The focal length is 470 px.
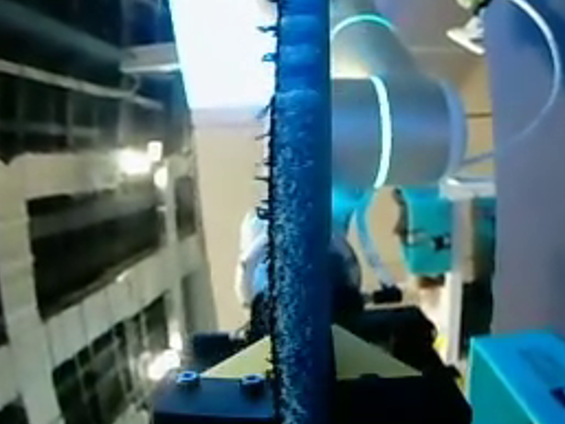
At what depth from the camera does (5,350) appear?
3775 millimetres

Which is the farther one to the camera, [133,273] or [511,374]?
[133,273]

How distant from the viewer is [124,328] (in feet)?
18.580

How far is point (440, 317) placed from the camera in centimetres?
183.7

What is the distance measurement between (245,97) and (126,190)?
403.8cm

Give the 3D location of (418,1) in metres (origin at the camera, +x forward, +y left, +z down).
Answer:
(1.973, -0.644, -0.992)

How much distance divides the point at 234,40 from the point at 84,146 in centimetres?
361.7

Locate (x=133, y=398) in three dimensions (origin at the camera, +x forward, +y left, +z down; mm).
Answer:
(5746, 2029, 2571)

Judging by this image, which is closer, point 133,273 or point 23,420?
point 23,420

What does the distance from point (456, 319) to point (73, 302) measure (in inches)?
169.97

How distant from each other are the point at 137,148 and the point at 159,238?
130.5cm

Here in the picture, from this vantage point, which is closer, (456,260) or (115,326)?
(456,260)

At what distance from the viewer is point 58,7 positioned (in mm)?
4198

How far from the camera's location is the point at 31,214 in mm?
4206

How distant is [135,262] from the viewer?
5871mm

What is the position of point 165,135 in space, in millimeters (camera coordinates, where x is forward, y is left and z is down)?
(6399, 1662, -1062)

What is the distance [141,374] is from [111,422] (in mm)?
920

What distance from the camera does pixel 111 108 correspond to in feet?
17.262

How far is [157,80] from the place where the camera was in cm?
604.8

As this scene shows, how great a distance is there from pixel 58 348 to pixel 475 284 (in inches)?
172.30

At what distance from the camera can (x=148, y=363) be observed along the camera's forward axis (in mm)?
6166

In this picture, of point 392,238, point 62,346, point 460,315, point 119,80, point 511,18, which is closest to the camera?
point 511,18

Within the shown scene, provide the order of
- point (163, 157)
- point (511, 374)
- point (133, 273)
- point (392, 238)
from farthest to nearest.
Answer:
point (163, 157), point (133, 273), point (392, 238), point (511, 374)
